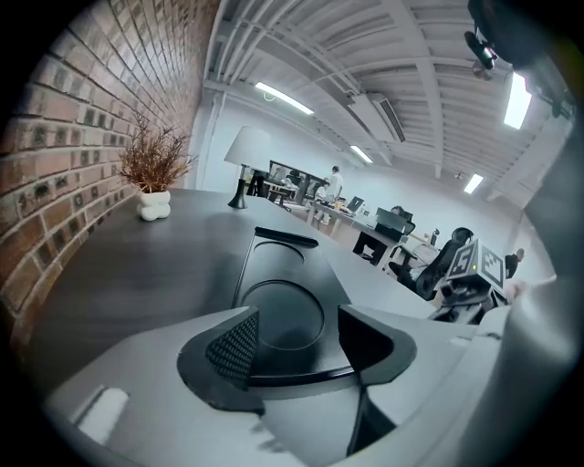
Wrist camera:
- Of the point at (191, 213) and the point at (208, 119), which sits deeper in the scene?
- the point at (208, 119)
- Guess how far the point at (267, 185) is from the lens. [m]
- ~2.91 m
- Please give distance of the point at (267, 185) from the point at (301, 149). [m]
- ~1.78 m
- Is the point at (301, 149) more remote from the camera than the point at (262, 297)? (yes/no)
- yes
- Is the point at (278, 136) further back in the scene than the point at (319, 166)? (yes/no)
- no
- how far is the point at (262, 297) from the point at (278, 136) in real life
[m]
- ~4.09 m
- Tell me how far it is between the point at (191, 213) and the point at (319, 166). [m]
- ~4.46 m
